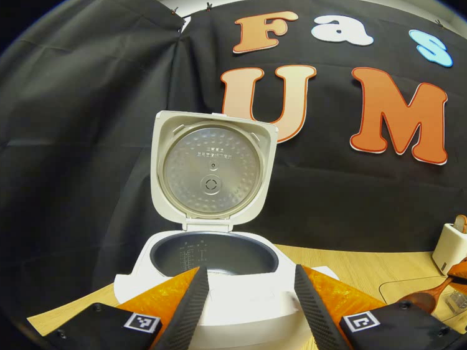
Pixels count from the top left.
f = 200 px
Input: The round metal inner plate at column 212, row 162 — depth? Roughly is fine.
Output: 37 centimeters
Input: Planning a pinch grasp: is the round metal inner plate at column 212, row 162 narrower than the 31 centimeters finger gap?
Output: Yes
